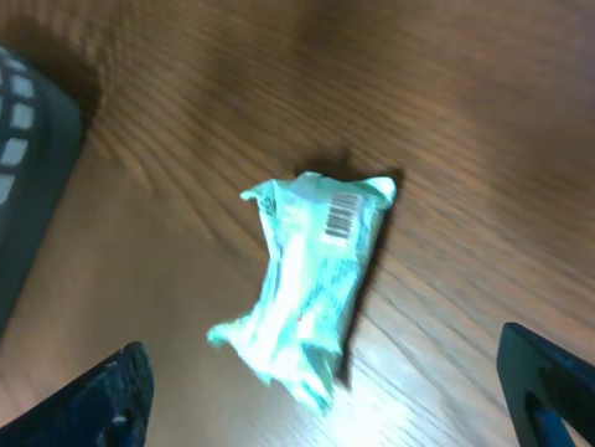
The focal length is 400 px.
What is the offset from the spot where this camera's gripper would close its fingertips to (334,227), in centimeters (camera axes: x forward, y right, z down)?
(10.1, 1.4, -3.2)

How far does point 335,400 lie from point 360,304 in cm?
5.5

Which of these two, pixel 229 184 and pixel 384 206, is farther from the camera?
pixel 229 184

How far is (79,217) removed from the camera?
1.170 ft

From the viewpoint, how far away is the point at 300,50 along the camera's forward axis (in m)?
0.252

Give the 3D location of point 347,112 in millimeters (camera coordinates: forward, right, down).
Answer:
(232, 29, -64)

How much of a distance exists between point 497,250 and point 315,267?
0.285 ft

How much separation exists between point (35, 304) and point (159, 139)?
20.9 centimetres

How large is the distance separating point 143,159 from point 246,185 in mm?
106

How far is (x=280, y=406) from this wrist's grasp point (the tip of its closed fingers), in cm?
16.4

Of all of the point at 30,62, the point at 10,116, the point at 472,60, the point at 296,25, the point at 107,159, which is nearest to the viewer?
the point at 472,60

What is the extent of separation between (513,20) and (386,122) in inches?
3.03

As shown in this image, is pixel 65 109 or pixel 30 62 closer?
pixel 65 109

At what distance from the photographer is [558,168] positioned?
176 millimetres

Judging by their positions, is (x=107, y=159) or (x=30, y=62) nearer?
(x=107, y=159)

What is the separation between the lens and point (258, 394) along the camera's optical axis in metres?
0.249

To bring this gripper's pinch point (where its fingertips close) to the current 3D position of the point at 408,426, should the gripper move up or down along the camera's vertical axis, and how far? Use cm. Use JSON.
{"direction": "down", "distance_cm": 6.9}

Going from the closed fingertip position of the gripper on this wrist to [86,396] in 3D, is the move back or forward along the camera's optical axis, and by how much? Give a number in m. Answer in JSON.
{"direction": "back", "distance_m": 0.025}

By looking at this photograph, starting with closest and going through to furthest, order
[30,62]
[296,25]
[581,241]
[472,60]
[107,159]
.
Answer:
[581,241] < [472,60] < [296,25] < [107,159] < [30,62]

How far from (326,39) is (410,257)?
140 mm

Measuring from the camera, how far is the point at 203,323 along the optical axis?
0.276 m

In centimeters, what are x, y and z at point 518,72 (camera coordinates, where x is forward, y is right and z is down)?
(18.7, 10.6, -7.2)

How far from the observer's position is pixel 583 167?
0.171 metres

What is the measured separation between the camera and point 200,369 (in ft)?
0.900

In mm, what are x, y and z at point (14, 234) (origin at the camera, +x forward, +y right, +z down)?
(352, -242, 9)

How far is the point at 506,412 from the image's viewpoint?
82 mm

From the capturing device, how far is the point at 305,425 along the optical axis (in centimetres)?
23.1
